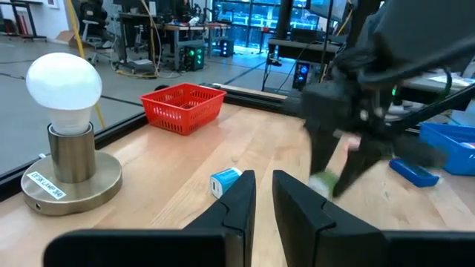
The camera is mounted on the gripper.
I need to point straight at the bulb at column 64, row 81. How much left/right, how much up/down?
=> left 16.4cm; up 2.9cm
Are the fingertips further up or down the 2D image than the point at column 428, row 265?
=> up
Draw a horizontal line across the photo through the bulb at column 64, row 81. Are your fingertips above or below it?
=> below
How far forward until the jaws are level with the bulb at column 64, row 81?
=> around 11.6cm
